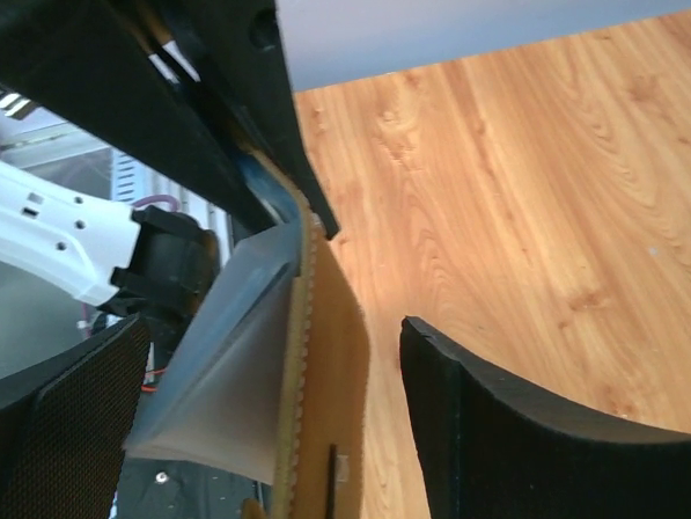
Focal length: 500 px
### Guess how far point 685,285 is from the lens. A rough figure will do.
The depth is 18 in.

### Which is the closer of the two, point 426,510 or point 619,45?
Point 426,510 is closer.

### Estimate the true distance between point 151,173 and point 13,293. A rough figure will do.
approx 8 in

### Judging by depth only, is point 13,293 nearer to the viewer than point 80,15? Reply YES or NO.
NO.

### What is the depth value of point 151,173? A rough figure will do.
Somewhere near 22 in.

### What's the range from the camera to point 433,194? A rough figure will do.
Roughly 20 in from the viewpoint.

